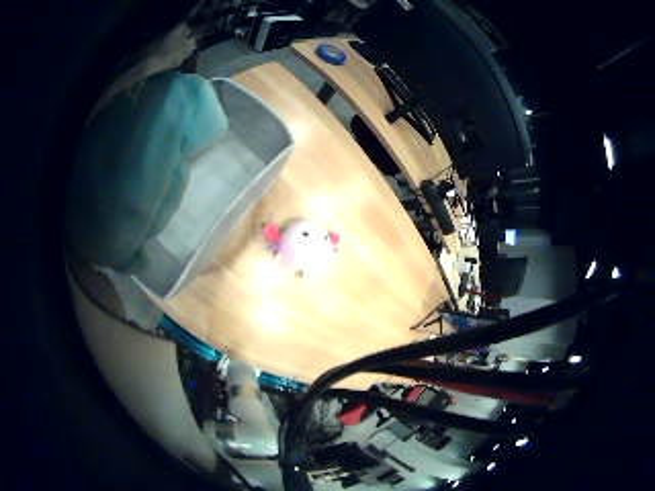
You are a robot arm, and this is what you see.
Of the spot at pixel x=283, y=115 and the spot at pixel x=396, y=125, the camera is closer to the spot at pixel x=283, y=115.
Of the spot at pixel x=301, y=311 and the spot at pixel x=318, y=97, the camera is closer to the spot at pixel x=301, y=311.
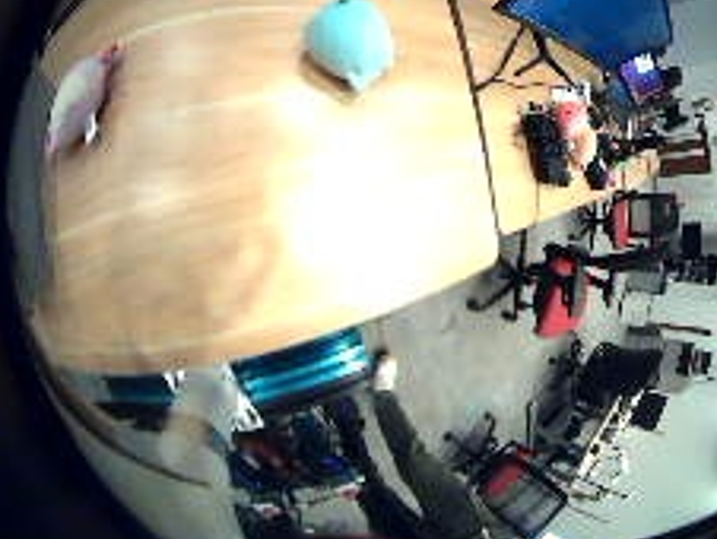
Of the spot at pixel x=271, y=214 and the spot at pixel x=458, y=340, the camera is closer to the spot at pixel x=271, y=214.
Of the spot at pixel x=480, y=331 and the spot at pixel x=328, y=144, the camera is closer to the spot at pixel x=328, y=144.
